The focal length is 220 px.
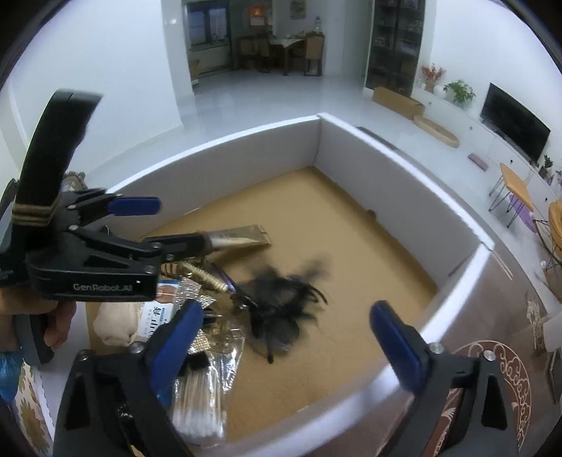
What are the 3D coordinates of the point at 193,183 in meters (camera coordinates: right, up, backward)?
(-0.135, 0.084, -0.293)

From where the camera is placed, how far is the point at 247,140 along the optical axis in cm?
29.0

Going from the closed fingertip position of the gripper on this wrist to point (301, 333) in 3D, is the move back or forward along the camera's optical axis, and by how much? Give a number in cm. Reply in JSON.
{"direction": "forward", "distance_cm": 9.0}

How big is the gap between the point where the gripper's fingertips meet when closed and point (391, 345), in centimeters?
6.8

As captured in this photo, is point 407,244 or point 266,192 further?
point 266,192

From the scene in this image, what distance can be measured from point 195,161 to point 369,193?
10.16 inches

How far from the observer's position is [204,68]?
340.3 cm

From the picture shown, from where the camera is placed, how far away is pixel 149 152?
146.9 cm

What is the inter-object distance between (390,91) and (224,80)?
293.2 centimetres

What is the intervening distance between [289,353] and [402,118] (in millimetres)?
2806

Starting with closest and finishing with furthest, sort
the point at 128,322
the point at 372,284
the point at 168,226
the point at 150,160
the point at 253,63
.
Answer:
the point at 128,322
the point at 372,284
the point at 168,226
the point at 150,160
the point at 253,63

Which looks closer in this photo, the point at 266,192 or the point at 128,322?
the point at 128,322

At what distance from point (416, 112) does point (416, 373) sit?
2942 mm

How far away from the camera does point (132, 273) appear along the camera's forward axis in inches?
4.17

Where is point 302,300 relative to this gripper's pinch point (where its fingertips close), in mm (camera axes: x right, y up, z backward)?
(19, -33, -113)

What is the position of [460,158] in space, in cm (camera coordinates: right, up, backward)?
(182.9, 84.9, -156.2)

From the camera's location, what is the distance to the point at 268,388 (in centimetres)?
18.2

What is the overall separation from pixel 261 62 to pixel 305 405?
16.327 ft

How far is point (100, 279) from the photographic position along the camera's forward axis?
0.091 meters

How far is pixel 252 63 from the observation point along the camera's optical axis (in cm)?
345.8

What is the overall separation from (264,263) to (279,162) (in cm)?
18.3

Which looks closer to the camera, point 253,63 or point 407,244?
point 407,244

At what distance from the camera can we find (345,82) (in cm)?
296.0

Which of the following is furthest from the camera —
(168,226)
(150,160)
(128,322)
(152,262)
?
(150,160)

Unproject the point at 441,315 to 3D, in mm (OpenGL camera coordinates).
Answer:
(122, -58, -127)

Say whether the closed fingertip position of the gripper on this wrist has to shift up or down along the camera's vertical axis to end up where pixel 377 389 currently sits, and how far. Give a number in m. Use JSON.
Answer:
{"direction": "down", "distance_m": 0.057}

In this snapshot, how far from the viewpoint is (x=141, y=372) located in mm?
56
